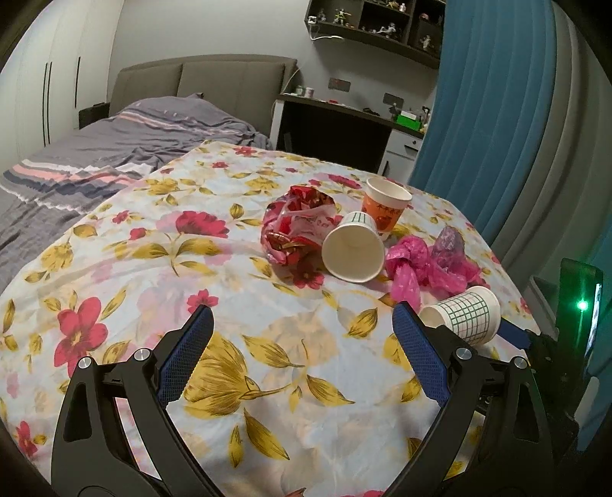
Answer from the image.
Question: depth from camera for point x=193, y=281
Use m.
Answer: 0.214 meters, roughly.

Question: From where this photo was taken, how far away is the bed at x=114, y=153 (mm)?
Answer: It's 746 millimeters away.

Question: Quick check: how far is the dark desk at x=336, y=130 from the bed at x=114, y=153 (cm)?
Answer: My estimate is 133.8 centimeters.

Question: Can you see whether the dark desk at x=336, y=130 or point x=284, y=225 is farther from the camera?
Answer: Probably the dark desk at x=336, y=130.

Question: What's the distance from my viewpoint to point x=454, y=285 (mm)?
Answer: Close to 234 millimeters.

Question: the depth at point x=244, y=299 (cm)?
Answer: Somewhere near 21.3 centimeters.

